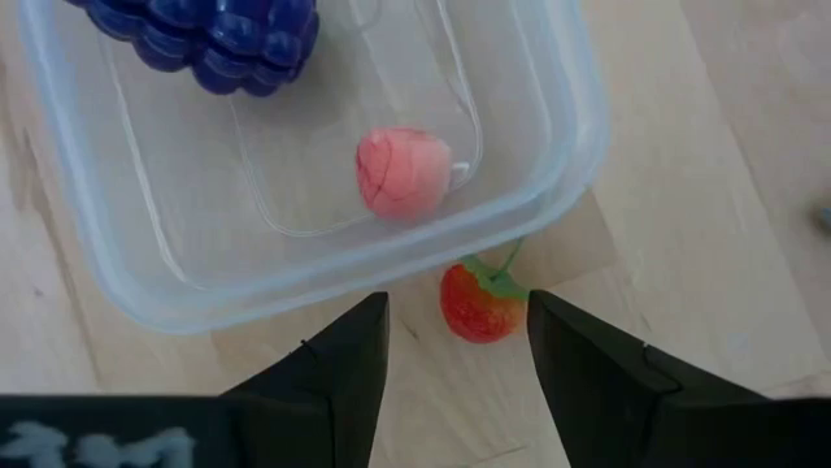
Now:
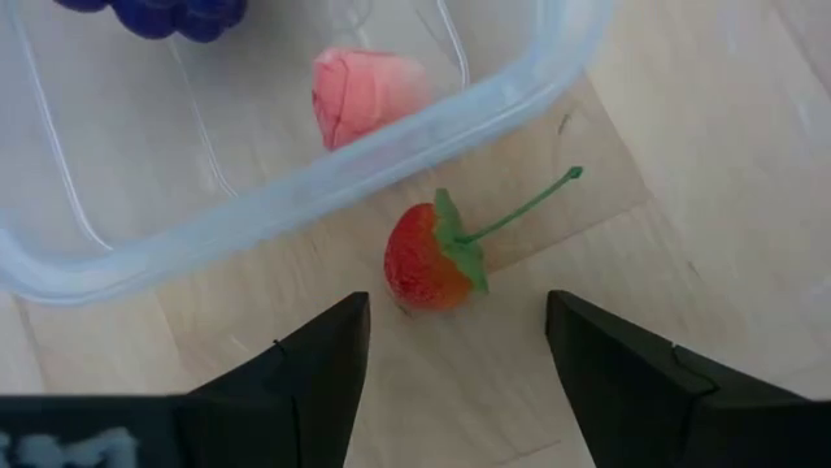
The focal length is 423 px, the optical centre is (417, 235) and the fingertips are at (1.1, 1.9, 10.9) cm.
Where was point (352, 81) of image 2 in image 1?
[394, 160]
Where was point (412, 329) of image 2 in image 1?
[418, 348]
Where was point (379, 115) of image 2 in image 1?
[414, 189]
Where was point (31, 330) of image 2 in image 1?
[85, 328]
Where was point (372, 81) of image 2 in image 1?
[410, 162]
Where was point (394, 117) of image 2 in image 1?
[426, 194]
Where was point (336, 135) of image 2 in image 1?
[376, 199]
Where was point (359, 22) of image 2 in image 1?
[392, 90]
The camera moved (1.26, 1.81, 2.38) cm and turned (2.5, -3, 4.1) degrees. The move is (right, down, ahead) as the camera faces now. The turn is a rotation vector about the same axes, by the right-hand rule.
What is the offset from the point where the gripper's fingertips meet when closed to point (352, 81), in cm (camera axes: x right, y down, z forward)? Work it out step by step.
Match in image 1: (394, 160)
Lens distortion: small
Without the rotation = (394, 160) rotated by (-2.5, 3, -4.1) degrees = (412, 180)
Disparity in y = 180 - 81 = 99 px
Pixels from centre = 180 - 235 = -55 px
Depth = (focal length * move down - pixels from centre * move ahead) / disparity = (423 * 1.81 - (-55) * 2.38) / 99 = (765.63 - (-130.9)) / 99 = 896.53 / 99 = 9.1 cm
Right of the camera = (x - centre x) * depth / focal length = (352 - 417) * 9.1 / 423 = -1.4 cm
Down from the camera = (y - centre y) * depth / focal length = (81 - 235) * 9.1 / 423 = -3.3 cm
Offset = (right, down, depth) - fingertips = (-1.4, -3.3, 9.1) - (1.1, 1.9, 10.9) = (-2.5, -5.2, -1.8) cm
Would the fingertips close on that exact spot? no
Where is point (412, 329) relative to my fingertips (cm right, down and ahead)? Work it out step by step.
Match in image 1: (418, 348)
Lens distortion: small
Without the rotation = (418, 348) rotated by (-2.5, 3, -4.1) degrees = (449, 367)
Disparity in y = 367 - 329 = 38 px
Pixels from centre = 367 - 235 = 132 px
Depth = (focal length * move down - pixels from centre * move ahead) / disparity = (423 * 1.81 - 132 * 2.38) / 38 = (765.63 - 314.16) / 38 = 451.47 / 38 = 11.9 cm
Right of the camera = (x - centre x) * depth / focal length = (412 - 417) * 11.9 / 423 = -0.1 cm
Down from the camera = (y - centre y) * depth / focal length = (329 - 235) * 11.9 / 423 = 2.6 cm
Offset = (right, down, depth) - fingertips = (-0.1, 2.6, 11.9) - (1.1, 1.9, 10.9) = (-1.2, 0.7, 1.0) cm
Would the fingertips close on that exact spot? maybe
